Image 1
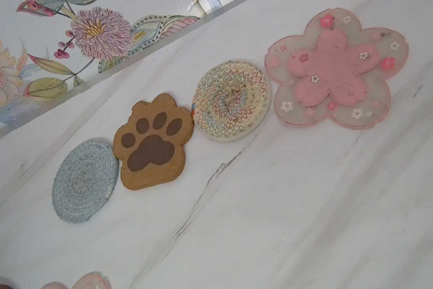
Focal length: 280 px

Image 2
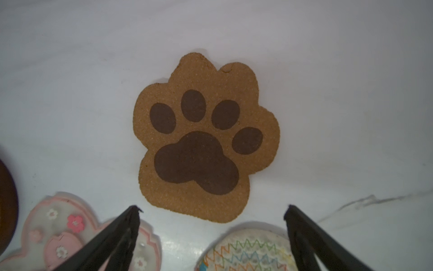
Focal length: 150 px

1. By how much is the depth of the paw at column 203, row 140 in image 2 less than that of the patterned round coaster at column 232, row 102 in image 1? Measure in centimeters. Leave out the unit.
21.5
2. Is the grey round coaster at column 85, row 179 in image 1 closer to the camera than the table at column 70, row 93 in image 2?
No
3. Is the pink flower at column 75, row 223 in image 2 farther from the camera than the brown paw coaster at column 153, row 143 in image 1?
No
